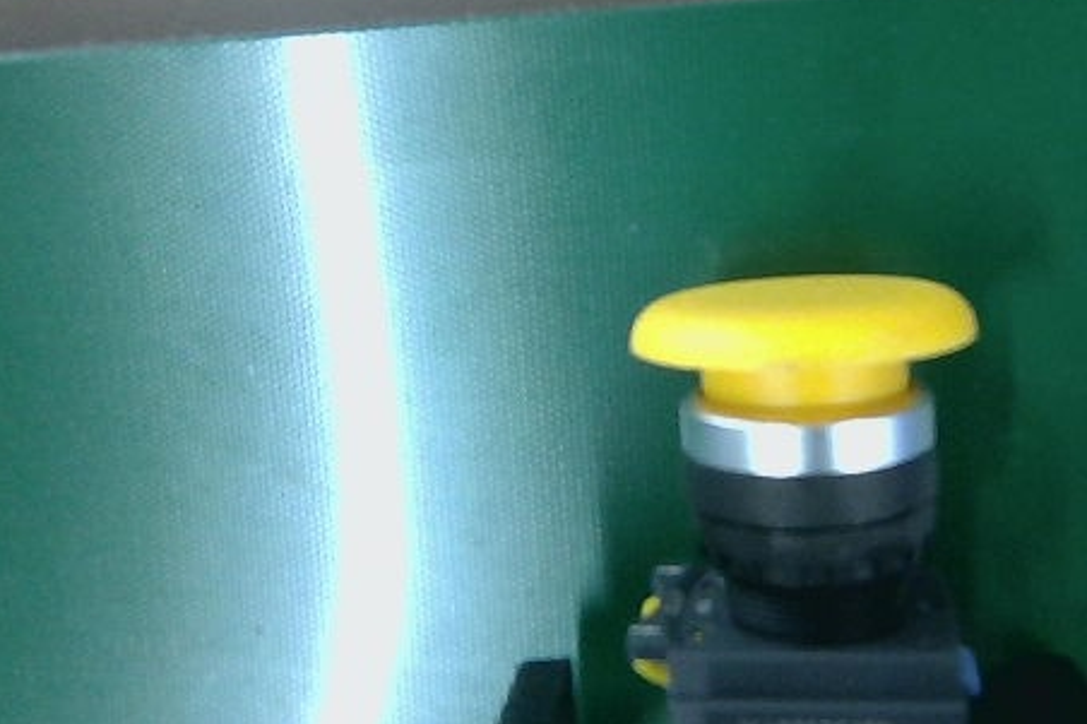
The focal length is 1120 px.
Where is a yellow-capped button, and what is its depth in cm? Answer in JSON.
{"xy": [814, 345], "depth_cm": 12.9}
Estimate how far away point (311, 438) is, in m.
0.160
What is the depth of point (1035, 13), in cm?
14.1
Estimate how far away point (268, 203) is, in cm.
15.8
